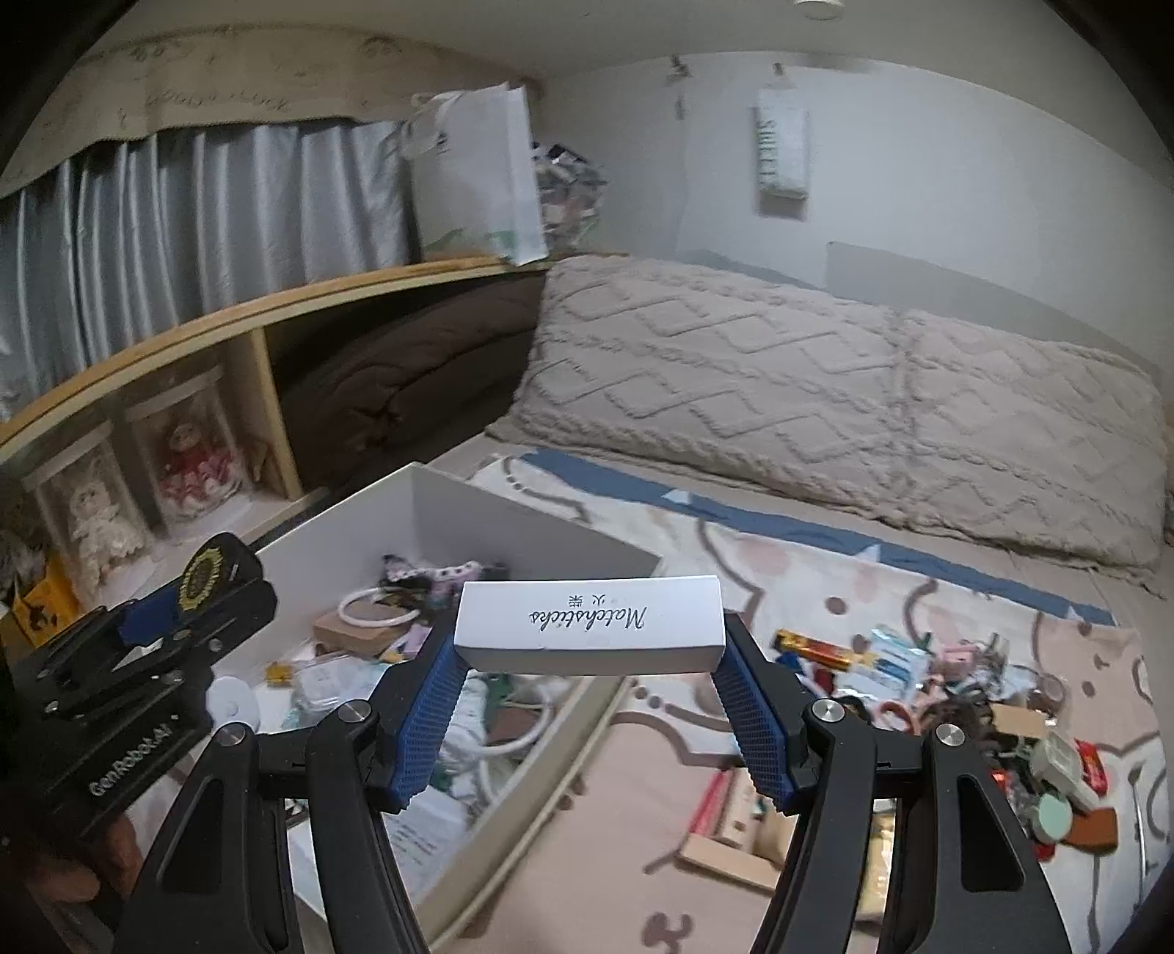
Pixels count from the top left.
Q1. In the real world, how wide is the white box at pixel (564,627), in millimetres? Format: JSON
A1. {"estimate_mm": 23}

